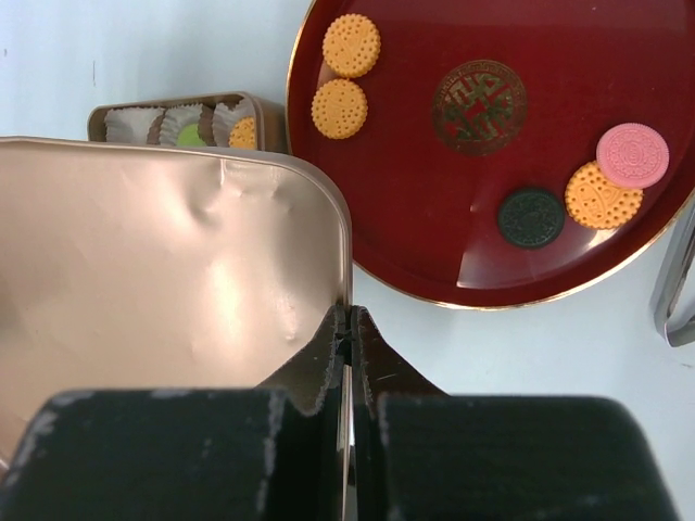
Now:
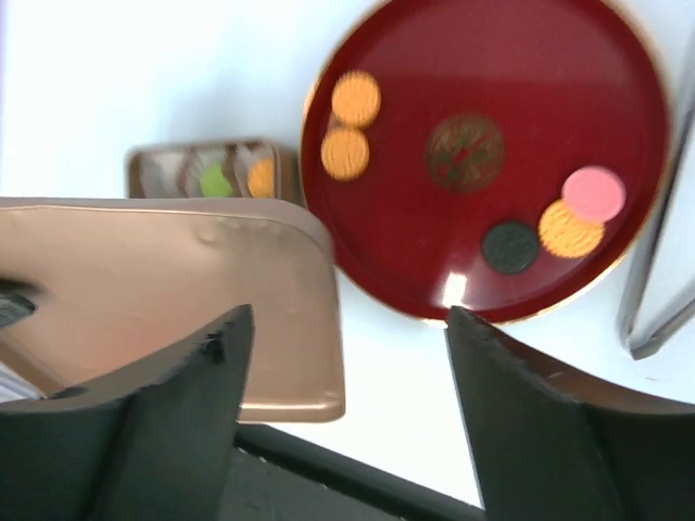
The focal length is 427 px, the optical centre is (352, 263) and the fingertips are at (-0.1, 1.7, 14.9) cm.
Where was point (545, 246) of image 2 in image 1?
[573, 216]
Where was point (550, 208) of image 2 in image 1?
[580, 172]
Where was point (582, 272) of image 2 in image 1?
[616, 246]
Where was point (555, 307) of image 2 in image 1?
[583, 286]
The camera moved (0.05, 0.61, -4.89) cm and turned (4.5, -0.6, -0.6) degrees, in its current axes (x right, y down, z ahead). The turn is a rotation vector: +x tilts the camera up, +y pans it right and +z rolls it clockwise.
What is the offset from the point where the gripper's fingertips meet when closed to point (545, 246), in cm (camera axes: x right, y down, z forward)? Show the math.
Match in image 1: (573, 216)
Lens distortion: small
With the camera's turn undone = (573, 216) rotated by (-4.5, 0.6, 0.6) degrees = (578, 252)
Parallax in x = 578 − 545 = 33 px
Pixels from centre = 578 − 352 = 226 px
Depth = (focal length × move right − pixels from centre × move ahead) ÷ parallax = (427 × 0.05 − 226 × (-4.89)) ÷ 33 = (21.35 − (-1105.14)) ÷ 33 = 1126.49 ÷ 33 = 34.1 cm
Right of the camera ≈ 15.6 cm
Down from the camera ≈ -1.3 cm
Offset = (right, down, depth) − fingertips = (15.6, -1.3, 34.1) − (-0.1, 1.7, 14.9) = (15.7, -3.0, 19.2) cm
Between the fingers? no
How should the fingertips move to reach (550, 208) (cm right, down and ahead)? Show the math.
Match in image 1: (580, 172)
Lens distortion: small
With the camera's turn undone = (580, 172) rotated by (-4.5, 0.6, 0.6) degrees = (583, 209)
Parallax in x = 583 − 550 = 33 px
Pixels from centre = 583 − 352 = 231 px
Depth = (focal length × move right − pixels from centre × move ahead) ÷ parallax = (427 × 0.05 − 231 × (-4.89)) ÷ 33 = (21.35 − (-1129.59)) ÷ 33 = 1150.94 ÷ 33 = 34.9 cm
Right of the camera ≈ 16.3 cm
Down from the camera ≈ -4.5 cm
Offset = (right, down, depth) − fingertips = (16.3, -4.5, 34.9) − (-0.1, 1.7, 14.9) = (16.4, -6.2, 20.0) cm
Between the fingers? no
